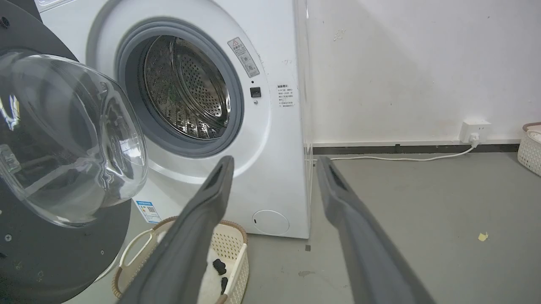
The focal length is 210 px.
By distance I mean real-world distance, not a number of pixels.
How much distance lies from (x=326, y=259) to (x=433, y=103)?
0.781 meters

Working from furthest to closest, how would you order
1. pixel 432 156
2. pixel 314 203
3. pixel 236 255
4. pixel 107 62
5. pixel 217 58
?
pixel 432 156 > pixel 314 203 > pixel 236 255 > pixel 107 62 > pixel 217 58

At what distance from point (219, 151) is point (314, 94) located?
572 mm

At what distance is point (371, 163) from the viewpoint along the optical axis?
38.39 inches

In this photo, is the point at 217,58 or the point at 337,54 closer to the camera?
the point at 217,58

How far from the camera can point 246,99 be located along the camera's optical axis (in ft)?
1.539

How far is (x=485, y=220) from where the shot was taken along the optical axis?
24.54 inches

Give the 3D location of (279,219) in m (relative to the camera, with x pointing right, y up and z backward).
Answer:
(0.029, -0.206, -0.614)

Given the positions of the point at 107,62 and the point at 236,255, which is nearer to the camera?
the point at 107,62

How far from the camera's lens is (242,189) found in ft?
1.915

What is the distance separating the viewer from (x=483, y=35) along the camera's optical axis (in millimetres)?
707

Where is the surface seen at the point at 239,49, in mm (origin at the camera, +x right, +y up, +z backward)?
(-61, 202, -417)

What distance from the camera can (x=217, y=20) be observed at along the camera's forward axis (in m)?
0.397

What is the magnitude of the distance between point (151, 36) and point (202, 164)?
333 millimetres

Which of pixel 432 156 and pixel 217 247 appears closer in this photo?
pixel 217 247

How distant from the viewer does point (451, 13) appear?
0.699m

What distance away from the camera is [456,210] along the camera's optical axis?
0.674m

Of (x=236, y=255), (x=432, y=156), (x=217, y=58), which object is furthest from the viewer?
(x=432, y=156)

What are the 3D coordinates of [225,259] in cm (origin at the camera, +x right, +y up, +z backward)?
(-13.5, -33.1, -62.3)

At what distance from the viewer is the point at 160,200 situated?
69.3 cm

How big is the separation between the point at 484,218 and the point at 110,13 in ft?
3.842

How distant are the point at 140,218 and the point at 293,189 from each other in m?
0.699

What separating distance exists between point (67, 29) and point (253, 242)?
755mm
